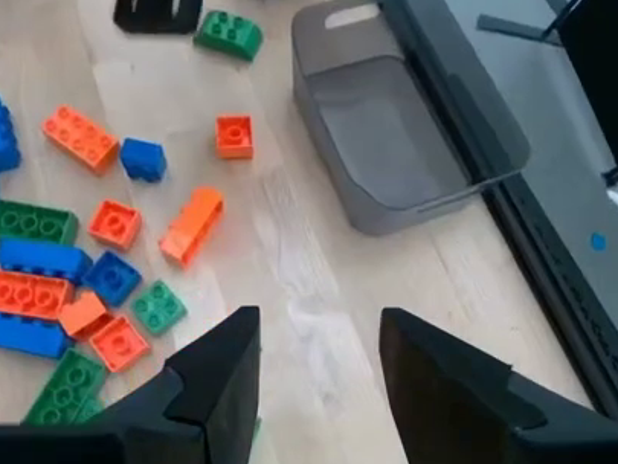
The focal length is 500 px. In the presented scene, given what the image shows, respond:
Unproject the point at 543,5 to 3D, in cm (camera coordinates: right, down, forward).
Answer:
(78.8, -76.3, 172.0)

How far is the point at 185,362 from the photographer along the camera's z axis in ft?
0.245

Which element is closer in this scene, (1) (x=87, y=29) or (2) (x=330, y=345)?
(2) (x=330, y=345)

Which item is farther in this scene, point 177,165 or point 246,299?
point 177,165

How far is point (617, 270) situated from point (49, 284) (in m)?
1.461

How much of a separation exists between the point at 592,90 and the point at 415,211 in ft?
4.726

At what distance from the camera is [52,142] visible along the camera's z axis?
17.07 inches

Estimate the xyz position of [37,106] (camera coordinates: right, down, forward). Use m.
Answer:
(-0.254, -0.117, 0.446)

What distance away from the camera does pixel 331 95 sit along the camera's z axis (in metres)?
0.491

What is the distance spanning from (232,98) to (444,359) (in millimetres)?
431

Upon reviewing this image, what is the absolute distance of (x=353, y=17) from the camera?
1.508ft

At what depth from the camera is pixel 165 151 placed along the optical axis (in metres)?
0.445

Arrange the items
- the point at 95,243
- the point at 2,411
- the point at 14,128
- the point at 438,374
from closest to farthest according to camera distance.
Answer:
the point at 438,374 < the point at 2,411 < the point at 95,243 < the point at 14,128

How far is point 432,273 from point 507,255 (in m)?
0.072

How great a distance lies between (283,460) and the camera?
0.367 m

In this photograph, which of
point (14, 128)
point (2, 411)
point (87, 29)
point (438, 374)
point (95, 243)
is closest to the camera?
point (438, 374)

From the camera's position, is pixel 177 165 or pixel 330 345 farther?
pixel 177 165

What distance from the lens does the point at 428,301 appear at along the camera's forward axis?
0.425 metres

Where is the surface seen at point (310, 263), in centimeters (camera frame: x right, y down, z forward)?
(0.0, 2.7, 42.5)

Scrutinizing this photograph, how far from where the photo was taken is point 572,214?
1.443 m

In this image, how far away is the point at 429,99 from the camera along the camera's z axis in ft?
1.618

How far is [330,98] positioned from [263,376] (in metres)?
0.271

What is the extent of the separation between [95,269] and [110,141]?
116 mm
